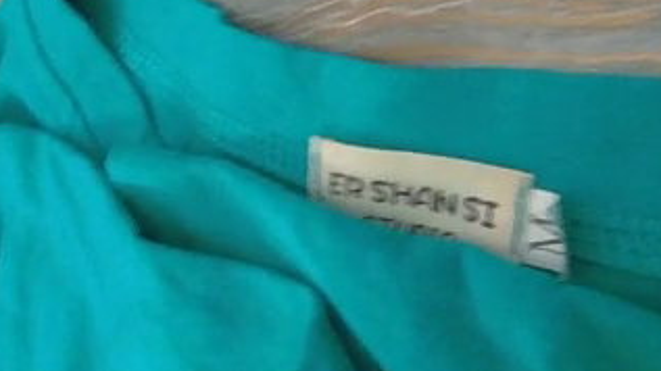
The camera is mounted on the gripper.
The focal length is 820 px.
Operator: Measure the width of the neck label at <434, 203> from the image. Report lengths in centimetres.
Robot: roughly 1.2 cm
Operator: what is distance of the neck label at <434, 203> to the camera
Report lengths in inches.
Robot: roughly 4.6 in
